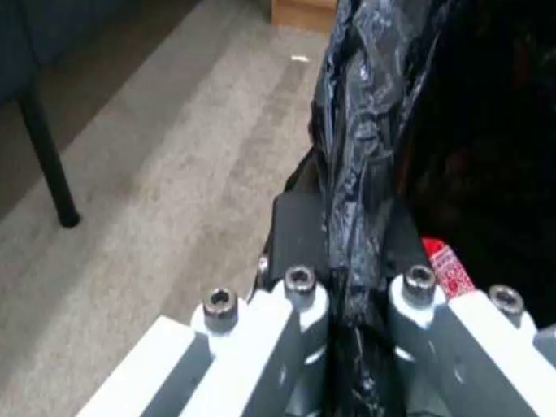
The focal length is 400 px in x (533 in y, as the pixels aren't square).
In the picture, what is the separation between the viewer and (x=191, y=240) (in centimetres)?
59.4

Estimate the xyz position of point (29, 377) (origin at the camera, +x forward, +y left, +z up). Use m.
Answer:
(0.478, 0.287, -0.146)

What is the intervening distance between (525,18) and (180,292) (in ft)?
1.552

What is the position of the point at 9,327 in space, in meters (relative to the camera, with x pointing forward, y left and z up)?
(0.517, 0.336, -0.111)

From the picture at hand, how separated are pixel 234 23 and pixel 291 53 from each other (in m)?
0.196

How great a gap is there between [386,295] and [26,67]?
504mm

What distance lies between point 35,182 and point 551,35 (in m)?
0.727

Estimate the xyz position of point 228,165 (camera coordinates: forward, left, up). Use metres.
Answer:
(0.692, 0.085, 0.056)

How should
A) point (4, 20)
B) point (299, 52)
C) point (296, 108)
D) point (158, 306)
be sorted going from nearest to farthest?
point (4, 20)
point (158, 306)
point (296, 108)
point (299, 52)

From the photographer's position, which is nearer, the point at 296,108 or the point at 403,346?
the point at 403,346

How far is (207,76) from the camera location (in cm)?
87.2

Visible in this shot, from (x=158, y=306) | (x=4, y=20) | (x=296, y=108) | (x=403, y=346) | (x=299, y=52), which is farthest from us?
(x=299, y=52)

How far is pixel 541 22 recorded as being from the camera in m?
0.156

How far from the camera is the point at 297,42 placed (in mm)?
955

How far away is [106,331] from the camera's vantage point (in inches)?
20.16

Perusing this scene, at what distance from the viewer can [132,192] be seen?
0.659 meters

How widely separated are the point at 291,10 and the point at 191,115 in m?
0.379

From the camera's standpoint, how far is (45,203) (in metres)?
0.644

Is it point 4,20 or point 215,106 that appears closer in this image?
point 4,20

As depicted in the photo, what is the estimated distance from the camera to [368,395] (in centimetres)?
9.3

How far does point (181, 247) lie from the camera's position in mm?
589

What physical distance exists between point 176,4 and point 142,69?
285mm
